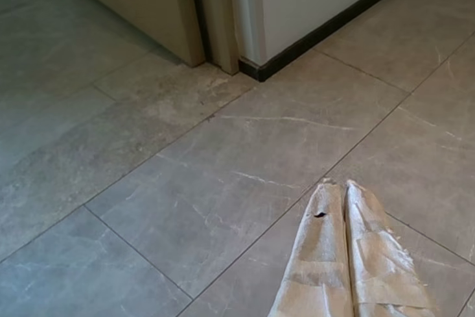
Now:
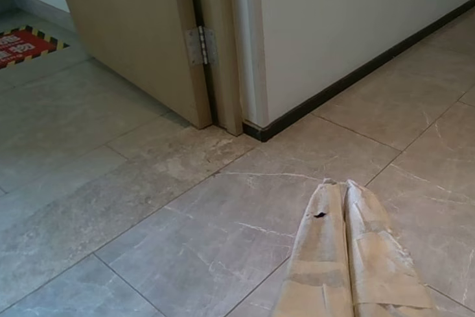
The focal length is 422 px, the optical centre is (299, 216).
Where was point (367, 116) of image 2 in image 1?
[374, 52]
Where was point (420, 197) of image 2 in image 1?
[429, 145]
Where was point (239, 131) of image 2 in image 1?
[235, 69]
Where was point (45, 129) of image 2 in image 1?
[25, 67]
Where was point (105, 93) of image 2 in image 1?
[88, 25]
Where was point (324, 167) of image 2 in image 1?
[327, 111]
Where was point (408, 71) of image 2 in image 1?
out of view
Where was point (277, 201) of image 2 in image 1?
[276, 148]
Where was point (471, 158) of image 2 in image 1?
out of view
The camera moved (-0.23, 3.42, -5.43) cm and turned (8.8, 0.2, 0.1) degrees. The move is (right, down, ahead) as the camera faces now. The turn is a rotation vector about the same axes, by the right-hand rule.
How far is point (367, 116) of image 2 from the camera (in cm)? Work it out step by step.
Same point in image 1: (374, 52)
Lens distortion: small
With the camera's turn undone = (374, 52) rotated by (-8.8, -0.2, -0.1) degrees = (369, 123)
Shift in y = 123 - 116 = 7 px, too small to triangulate
Estimated depth ≈ 143.7 cm
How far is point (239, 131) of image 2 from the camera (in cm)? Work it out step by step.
Same point in image 1: (235, 69)
Lens distortion: small
With the camera's turn undone = (235, 69) rotated by (-8.8, -0.2, -0.1) degrees = (236, 139)
Shift in y = 139 - 131 = 8 px, too small to triangulate
Estimated depth ≈ 134.9 cm
